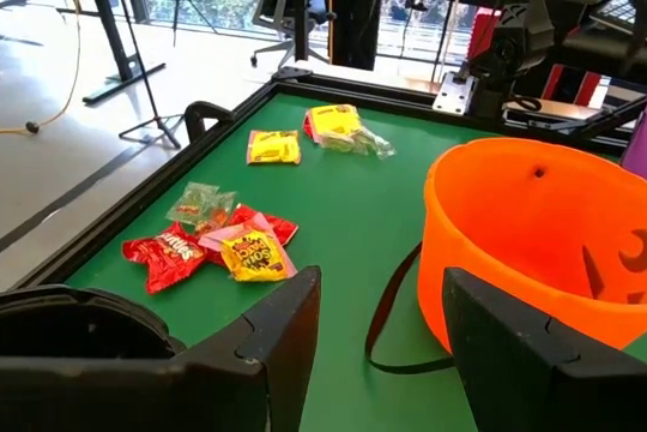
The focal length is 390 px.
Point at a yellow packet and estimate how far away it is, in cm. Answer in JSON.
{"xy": [272, 148], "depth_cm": 54.3}
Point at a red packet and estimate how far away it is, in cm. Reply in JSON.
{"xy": [170, 252], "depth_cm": 38.0}
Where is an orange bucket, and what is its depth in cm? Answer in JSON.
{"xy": [551, 222], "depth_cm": 35.3}
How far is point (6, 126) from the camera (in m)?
2.263
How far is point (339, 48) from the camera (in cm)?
290.0
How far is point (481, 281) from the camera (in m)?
0.095
